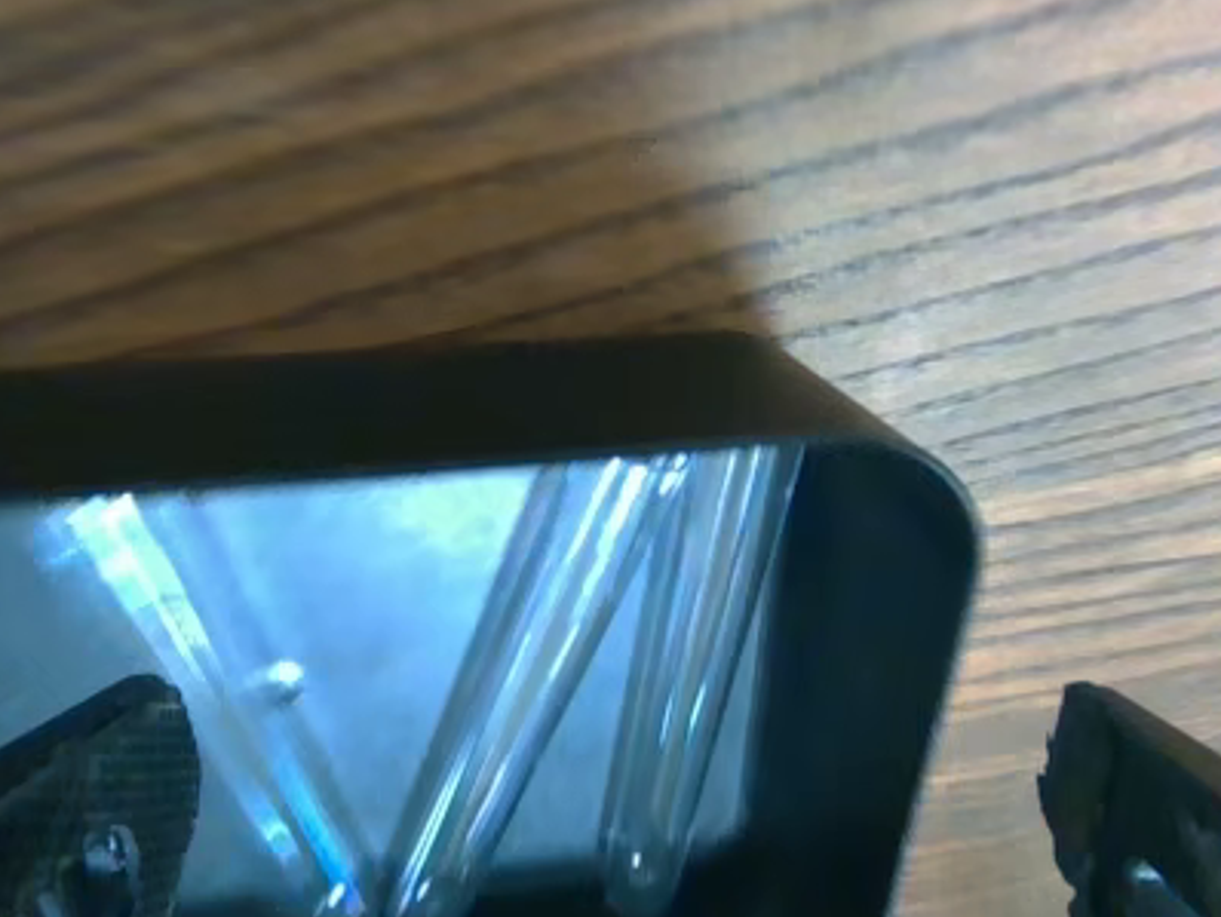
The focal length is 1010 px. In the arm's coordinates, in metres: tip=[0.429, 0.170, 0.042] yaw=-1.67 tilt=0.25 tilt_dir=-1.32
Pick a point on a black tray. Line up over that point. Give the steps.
Black tray: pixel (872, 636)
Going straight down, the gripper lands at: (559, 442)
Gap right in the picture ≈ 0.039 m
Gap up in the picture ≈ -0.022 m
Picture right, in the arm's axes = (cos(yaw), sin(yaw)) = (cos(-1.67), sin(-1.67)) = (-0.099, -0.995)
Picture up, in the arm's axes = (-sin(yaw), cos(yaw)) = (0.995, -0.099)
Move = gap right × picture right + gap up × picture up = 0.039 × (-0.099, -0.995) + (-0.022) × (0.995, -0.099) = (-0.026, -0.037) m
Goal = tip + move = (0.429, 0.170) + (-0.026, -0.037) = (0.403, 0.133) m
Length of the move = √((-0.026)² + (-0.037)²) = 0.045 m
Lined up before moving (within 0.02 m)? 0.045 ≥ 0.02, so no
